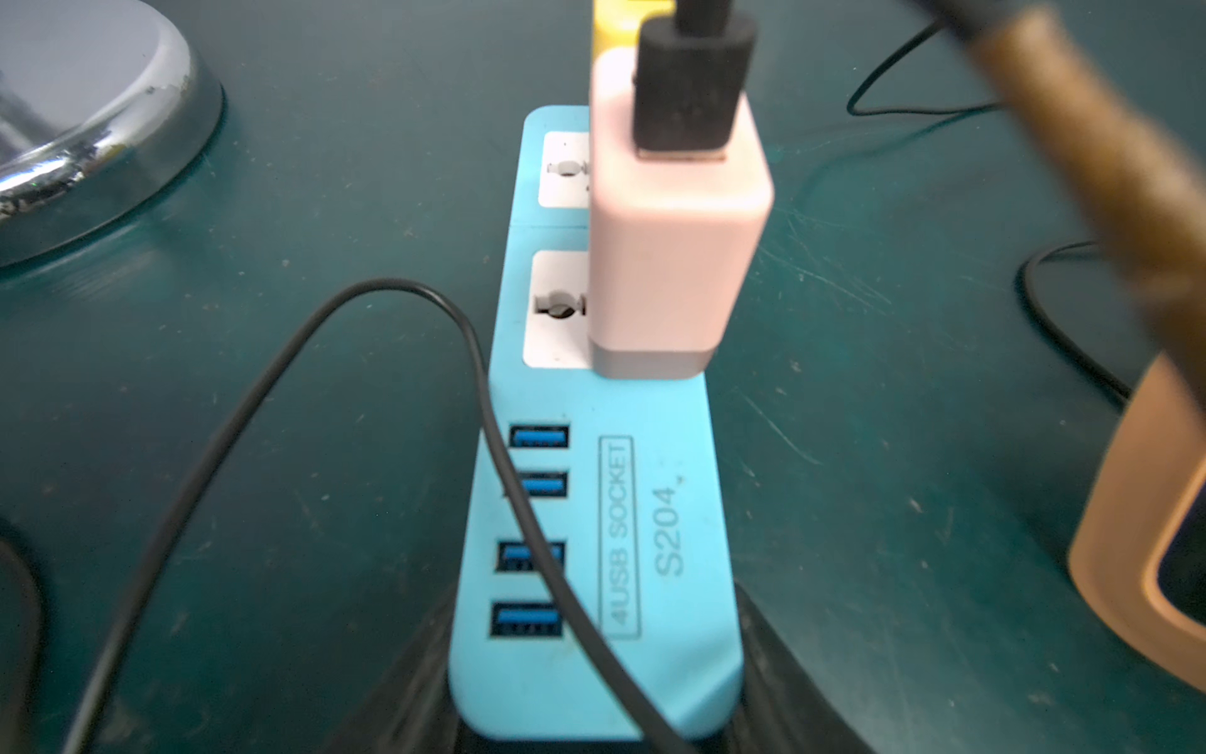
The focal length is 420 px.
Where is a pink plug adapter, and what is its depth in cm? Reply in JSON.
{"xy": [680, 208], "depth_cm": 5.8}
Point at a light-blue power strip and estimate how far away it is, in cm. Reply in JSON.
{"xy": [613, 453], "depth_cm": 8.1}
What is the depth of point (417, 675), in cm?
6.6
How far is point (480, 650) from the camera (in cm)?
6.8
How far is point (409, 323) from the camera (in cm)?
12.9
